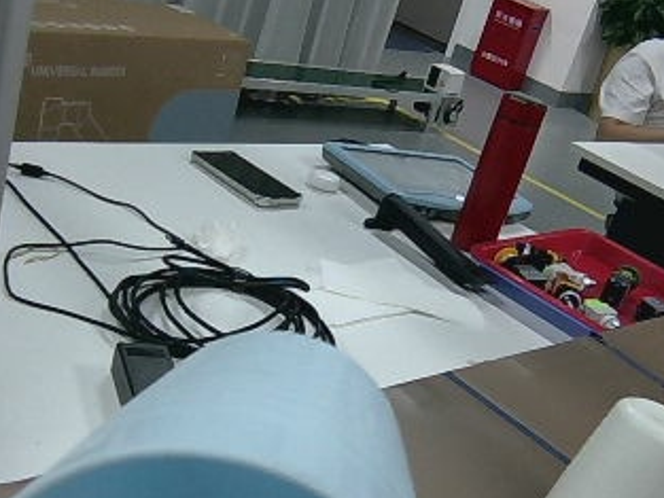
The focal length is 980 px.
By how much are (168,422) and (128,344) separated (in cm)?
70.2

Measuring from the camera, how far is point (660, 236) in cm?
214.0

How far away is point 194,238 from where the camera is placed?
1160mm

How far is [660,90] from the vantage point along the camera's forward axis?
269.7 centimetres

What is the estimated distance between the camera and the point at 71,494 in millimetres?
190

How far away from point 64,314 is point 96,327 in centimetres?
3.4

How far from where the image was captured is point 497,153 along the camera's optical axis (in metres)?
1.333

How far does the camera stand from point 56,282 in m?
0.981

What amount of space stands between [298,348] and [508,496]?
1.769ft

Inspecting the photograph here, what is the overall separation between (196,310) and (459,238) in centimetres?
51.1

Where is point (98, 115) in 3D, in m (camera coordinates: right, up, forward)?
(-0.709, 0.405, 3.054)

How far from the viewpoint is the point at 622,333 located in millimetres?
1066

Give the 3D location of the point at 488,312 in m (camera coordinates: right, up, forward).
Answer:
(0.194, -0.079, 1.210)

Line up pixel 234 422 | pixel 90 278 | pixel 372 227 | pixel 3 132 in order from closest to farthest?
pixel 234 422 → pixel 3 132 → pixel 90 278 → pixel 372 227

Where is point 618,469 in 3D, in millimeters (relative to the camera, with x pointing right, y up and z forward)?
(156, -120, 526)

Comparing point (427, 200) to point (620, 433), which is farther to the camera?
point (427, 200)

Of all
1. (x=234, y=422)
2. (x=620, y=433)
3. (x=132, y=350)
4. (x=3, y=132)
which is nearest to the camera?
(x=234, y=422)

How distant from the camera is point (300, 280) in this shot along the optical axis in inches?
42.73

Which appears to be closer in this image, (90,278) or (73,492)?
(73,492)

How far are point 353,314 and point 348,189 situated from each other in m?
0.411

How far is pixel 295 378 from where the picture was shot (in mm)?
198

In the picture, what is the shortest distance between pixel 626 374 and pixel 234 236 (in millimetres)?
488
